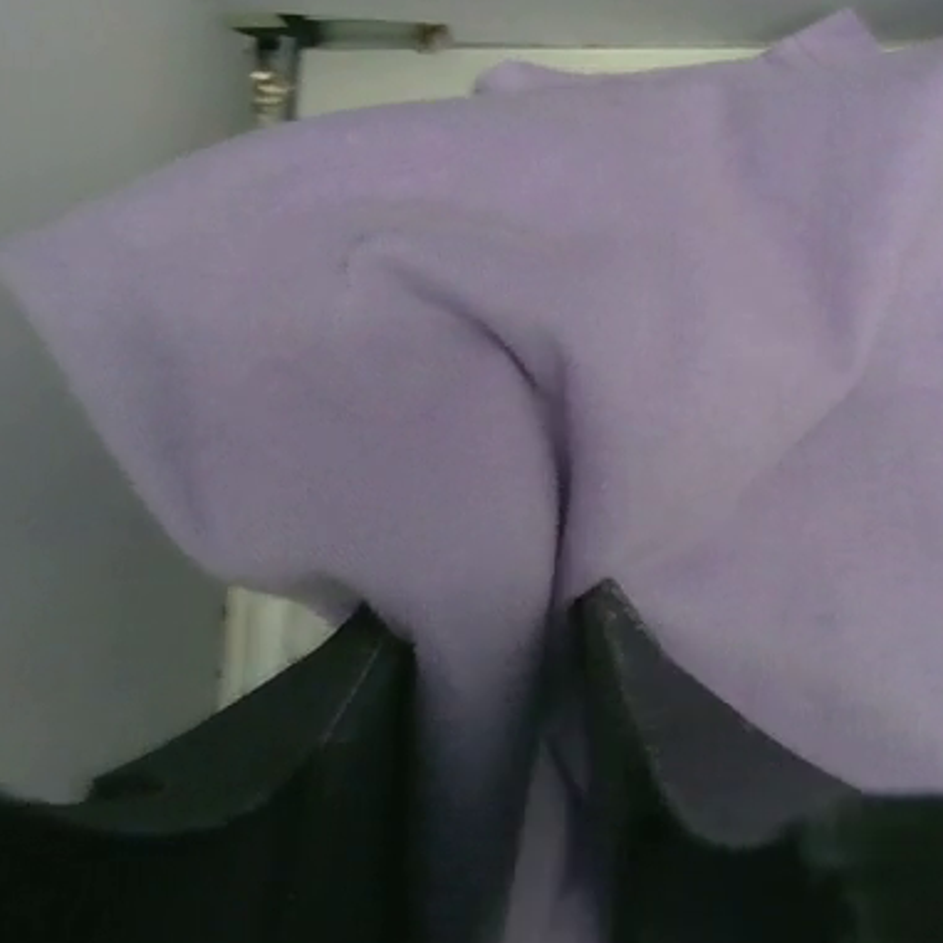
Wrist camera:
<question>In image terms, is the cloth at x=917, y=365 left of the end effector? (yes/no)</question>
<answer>No.</answer>
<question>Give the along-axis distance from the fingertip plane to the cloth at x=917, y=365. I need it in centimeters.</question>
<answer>4.9 cm.</answer>
